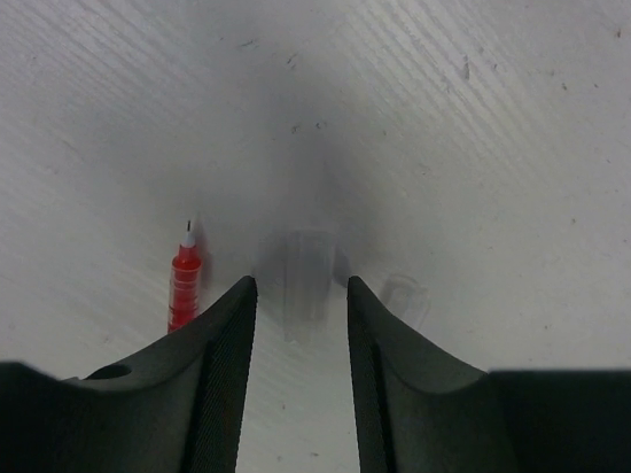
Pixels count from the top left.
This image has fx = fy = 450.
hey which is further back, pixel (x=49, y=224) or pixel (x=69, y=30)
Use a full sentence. For pixel (x=49, y=224) versus pixel (x=69, y=30), the deeper object is pixel (x=49, y=224).
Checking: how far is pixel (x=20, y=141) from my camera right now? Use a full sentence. Seen from the camera, pixel (x=20, y=141) lies at a depth of 12.9 centimeters.
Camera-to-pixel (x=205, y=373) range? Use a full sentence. Pixel (x=205, y=373) lies at roughly 8.5 centimeters from the camera.
